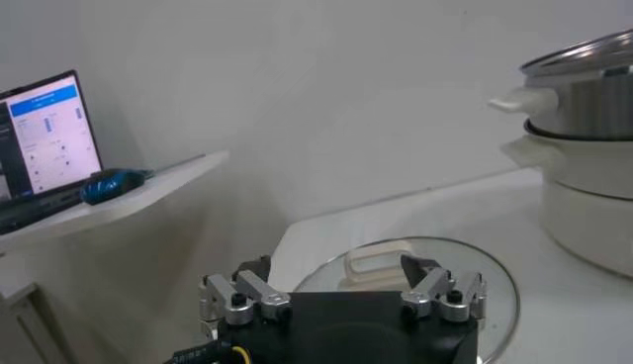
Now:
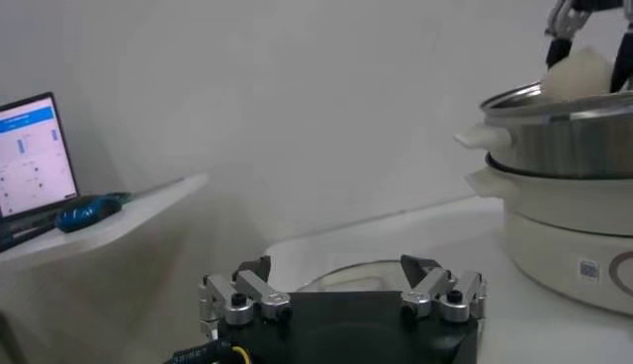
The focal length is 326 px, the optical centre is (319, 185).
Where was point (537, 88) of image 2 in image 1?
[583, 50]
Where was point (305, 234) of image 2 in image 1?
[326, 213]
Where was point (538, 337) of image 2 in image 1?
[583, 314]
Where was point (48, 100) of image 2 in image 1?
[72, 78]
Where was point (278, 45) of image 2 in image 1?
[299, 16]
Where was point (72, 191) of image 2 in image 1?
[97, 169]
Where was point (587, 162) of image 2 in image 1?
out of view
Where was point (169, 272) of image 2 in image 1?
[192, 250]
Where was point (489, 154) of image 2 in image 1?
[528, 121]
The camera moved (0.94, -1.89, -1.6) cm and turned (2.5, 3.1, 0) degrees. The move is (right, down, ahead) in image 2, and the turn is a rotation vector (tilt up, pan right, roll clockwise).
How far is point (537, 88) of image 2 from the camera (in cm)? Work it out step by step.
Same point in image 1: (583, 50)
Lens distortion: small
Corrected for the turn = (583, 50) rotated by (-2.5, -3.1, 0) degrees = (551, 71)
Shift in y = 71 − 88 = -17 px
Pixels from centre = 71 − 185 = -114 px
Depth = (focal length × move down − pixels from centre × move ahead) ÷ shift = (326 × (-1.89) − (-114) × (-1.6)) ÷ (-17) = (-616.14 − 182.4) ÷ (-17) = -798.54 ÷ (-17) = 47.0 cm
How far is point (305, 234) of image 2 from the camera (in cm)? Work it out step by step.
Same point in image 1: (326, 213)
Lens distortion: small
Corrected for the turn = (326, 213) rotated by (-2.5, -3.1, 0) degrees = (308, 227)
Shift in y = 227 − 234 = -7 px, too small to triangulate
Depth ≈ 76.5 cm
